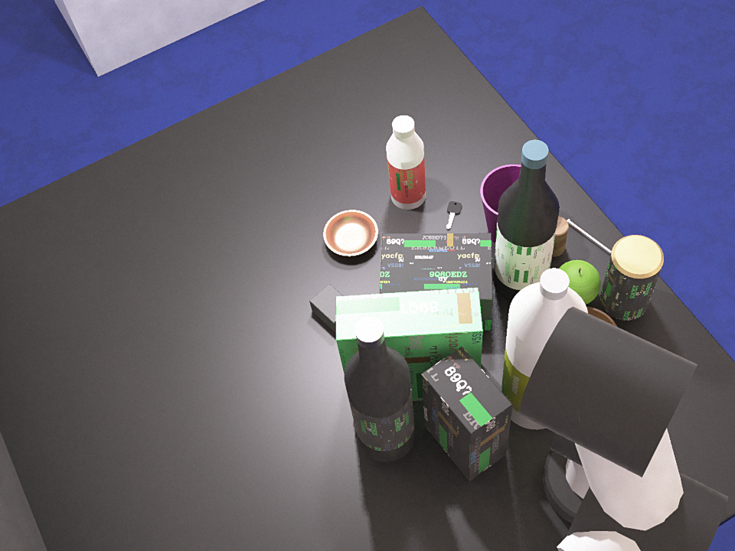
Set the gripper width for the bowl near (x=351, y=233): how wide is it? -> 0.08 m
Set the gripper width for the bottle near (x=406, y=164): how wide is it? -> 0.05 m
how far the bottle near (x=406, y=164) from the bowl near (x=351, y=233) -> 0.14 m
